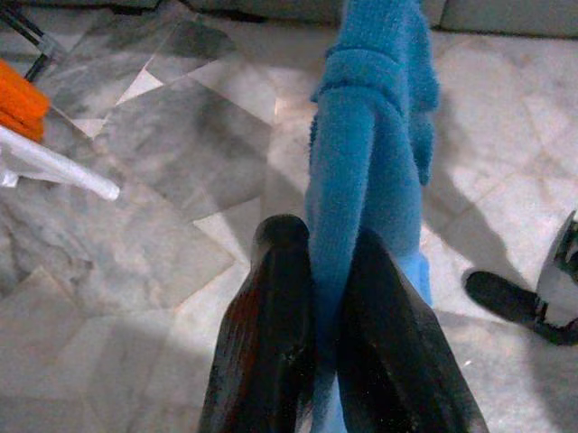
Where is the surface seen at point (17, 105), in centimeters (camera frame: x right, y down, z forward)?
(-47.4, -19.5, 62.8)

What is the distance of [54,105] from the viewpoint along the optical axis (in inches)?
40.77

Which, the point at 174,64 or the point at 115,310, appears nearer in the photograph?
the point at 115,310

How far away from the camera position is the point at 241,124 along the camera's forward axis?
35.59 inches

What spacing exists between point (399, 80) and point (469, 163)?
0.782m

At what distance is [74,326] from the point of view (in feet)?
2.550

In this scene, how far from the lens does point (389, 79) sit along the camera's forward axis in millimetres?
76

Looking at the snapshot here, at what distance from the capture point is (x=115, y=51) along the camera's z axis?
1.078m

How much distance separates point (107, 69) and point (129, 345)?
2.610 ft

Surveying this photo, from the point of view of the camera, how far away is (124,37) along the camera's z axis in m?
1.096

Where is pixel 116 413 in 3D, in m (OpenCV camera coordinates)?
(-0.332, 0.379, 0.693)

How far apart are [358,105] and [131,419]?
0.800 metres

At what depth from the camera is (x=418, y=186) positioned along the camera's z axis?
97 millimetres

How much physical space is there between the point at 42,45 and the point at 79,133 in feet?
0.997

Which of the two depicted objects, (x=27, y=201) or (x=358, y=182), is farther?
(x=27, y=201)

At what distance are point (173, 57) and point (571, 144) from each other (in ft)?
3.318

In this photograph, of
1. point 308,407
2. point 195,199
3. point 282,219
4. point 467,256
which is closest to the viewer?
point 308,407

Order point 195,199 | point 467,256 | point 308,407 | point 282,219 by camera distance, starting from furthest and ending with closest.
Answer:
point 195,199
point 467,256
point 282,219
point 308,407

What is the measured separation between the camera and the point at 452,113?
0.829m

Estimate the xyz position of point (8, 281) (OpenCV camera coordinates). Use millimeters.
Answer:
(-661, 153, 847)

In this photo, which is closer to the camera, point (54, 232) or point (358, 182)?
point (358, 182)

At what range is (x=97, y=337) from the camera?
0.757 meters

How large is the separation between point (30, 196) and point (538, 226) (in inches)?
46.48
